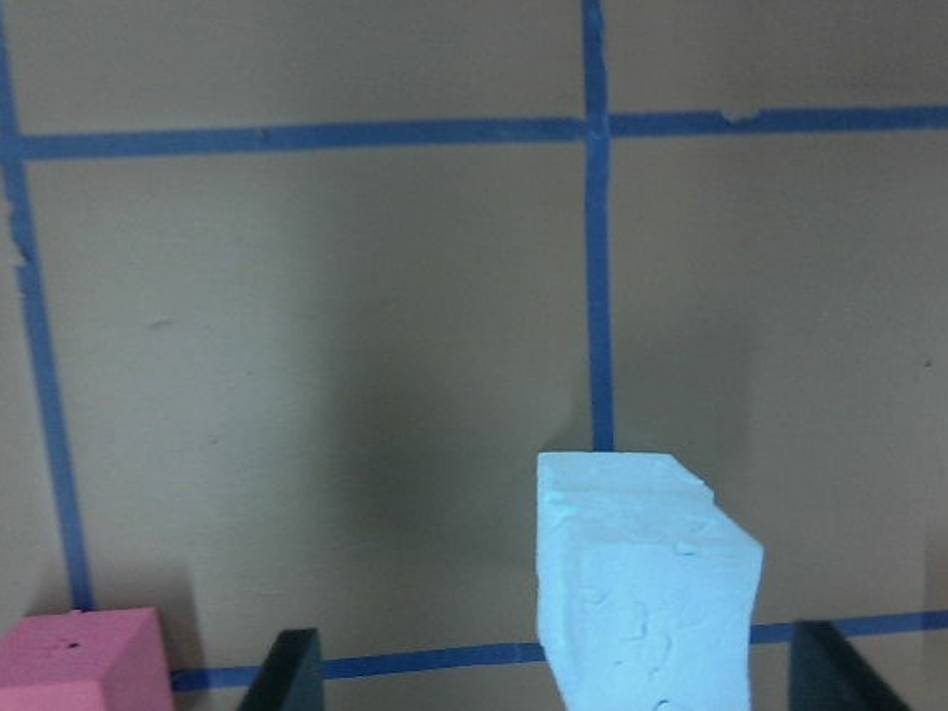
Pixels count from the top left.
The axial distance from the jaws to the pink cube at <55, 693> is 12.4 centimeters.
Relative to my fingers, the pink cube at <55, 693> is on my left.
